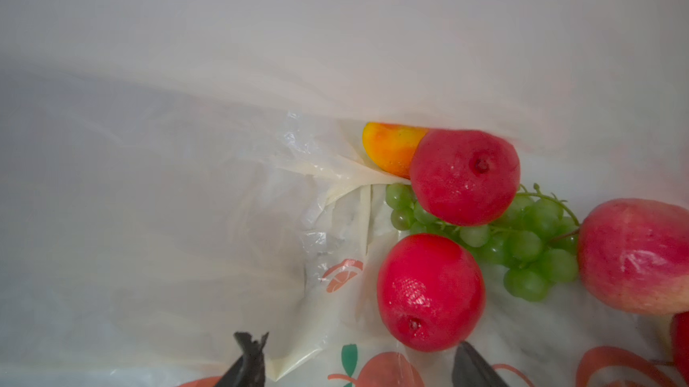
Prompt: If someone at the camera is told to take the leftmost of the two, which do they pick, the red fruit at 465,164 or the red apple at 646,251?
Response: the red fruit

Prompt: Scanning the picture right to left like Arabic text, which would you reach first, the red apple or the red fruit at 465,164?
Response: the red apple

